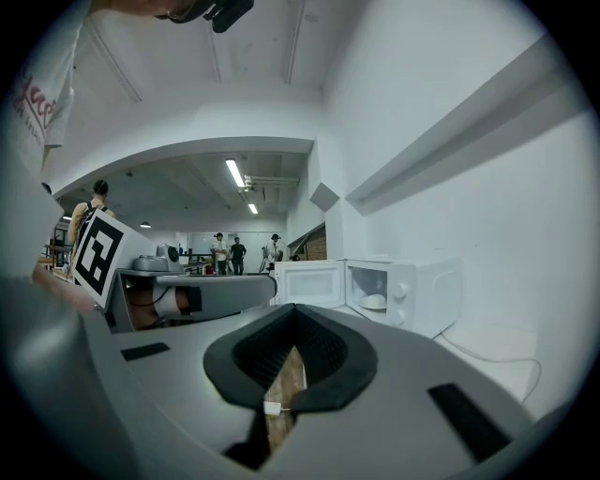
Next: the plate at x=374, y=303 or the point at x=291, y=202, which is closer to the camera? the plate at x=374, y=303
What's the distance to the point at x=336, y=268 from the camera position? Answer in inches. Depth: 27.5 in.
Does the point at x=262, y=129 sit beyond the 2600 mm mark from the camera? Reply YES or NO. NO
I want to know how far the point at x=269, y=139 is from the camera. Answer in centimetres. Close to 122.2 cm.
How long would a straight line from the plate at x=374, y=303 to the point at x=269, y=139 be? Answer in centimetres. About 154.0 cm, straight-line.
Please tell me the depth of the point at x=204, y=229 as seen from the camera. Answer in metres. Roughly 5.197 m from the viewpoint.
